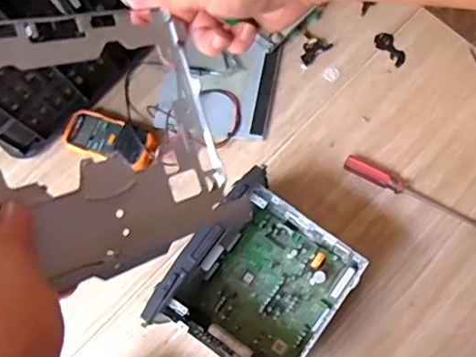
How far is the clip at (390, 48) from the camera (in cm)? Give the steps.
Opposite edges: (376, 34), (405, 62)
Physical span ≈ 5.8 cm
Span in the image = √((405 − 376)² + (62 − 34)²) = 40 px
Focal length ≈ 530 px
Distance = focal length × physical span ÷ span in the image = 530 × 5.8 ÷ 40 = 76.8 cm
